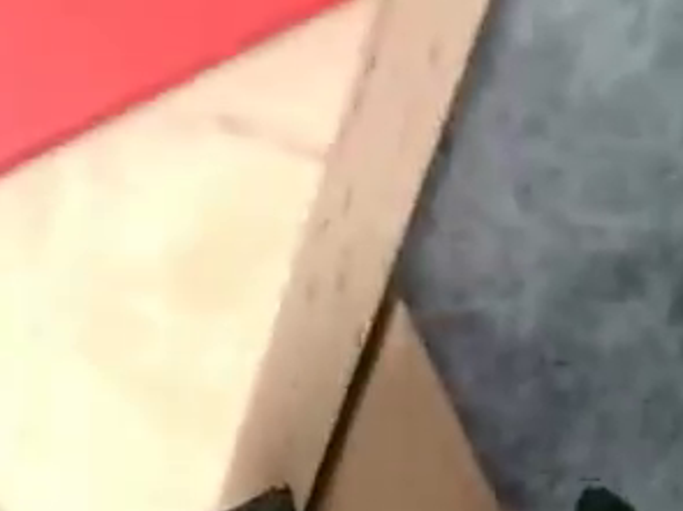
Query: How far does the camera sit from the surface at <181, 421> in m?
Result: About 0.121 metres.
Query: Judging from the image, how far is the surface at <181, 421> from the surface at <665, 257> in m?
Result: Estimated: 0.059 metres.
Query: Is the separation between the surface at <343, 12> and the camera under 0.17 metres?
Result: yes
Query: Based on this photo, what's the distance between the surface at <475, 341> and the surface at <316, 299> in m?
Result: Roughly 0.021 metres in a straight line.
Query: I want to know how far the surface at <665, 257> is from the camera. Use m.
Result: Roughly 0.118 metres.
